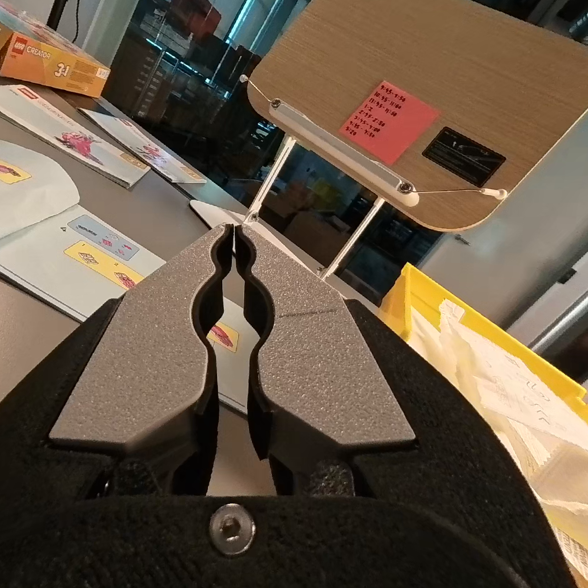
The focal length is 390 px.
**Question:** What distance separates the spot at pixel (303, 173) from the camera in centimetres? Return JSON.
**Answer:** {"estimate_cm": 440}

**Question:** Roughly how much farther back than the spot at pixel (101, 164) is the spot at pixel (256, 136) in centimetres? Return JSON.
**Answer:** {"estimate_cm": 403}

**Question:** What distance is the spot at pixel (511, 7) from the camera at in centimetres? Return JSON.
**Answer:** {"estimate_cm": 360}

